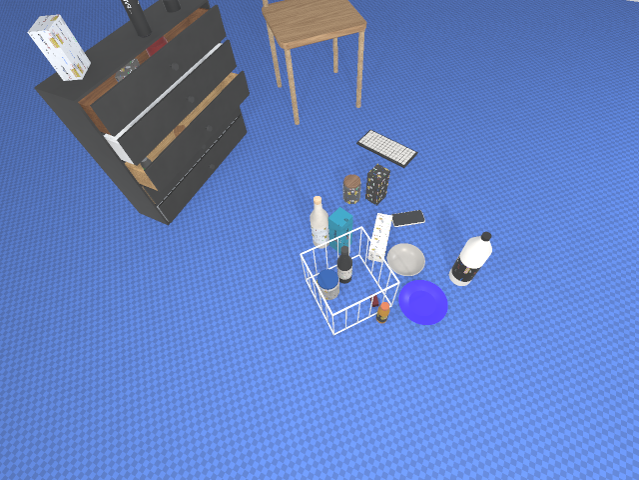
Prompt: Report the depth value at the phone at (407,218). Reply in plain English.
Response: The depth is 156 cm.

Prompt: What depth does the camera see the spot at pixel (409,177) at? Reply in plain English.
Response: Roughly 171 cm from the viewpoint.

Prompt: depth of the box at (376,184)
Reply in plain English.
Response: 151 cm, roughly.

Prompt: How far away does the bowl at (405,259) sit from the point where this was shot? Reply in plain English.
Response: Looks like 146 cm.

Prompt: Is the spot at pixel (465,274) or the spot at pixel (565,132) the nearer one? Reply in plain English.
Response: The spot at pixel (465,274) is closest.

